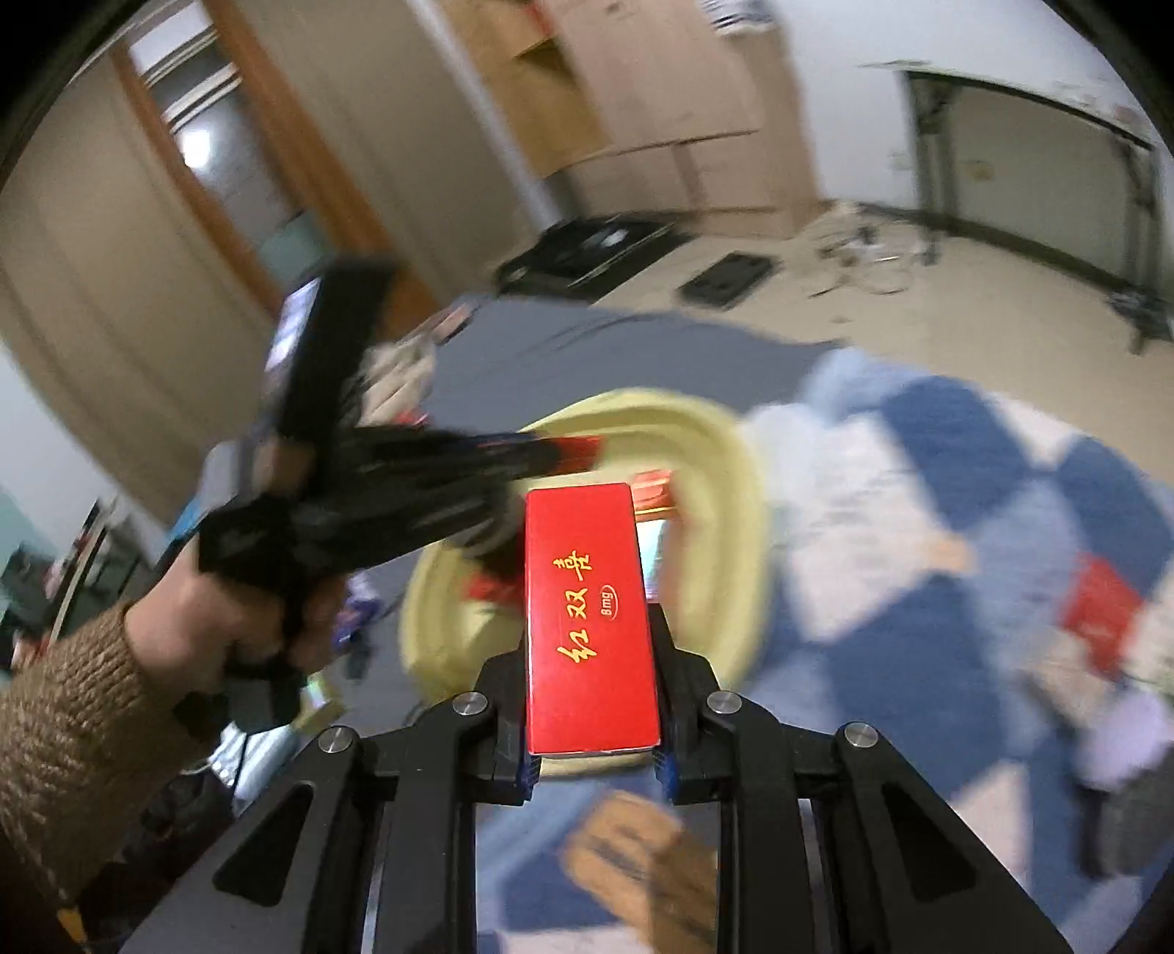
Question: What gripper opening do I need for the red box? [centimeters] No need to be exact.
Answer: ~2 cm

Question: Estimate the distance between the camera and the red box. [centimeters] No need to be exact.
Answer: ~9 cm

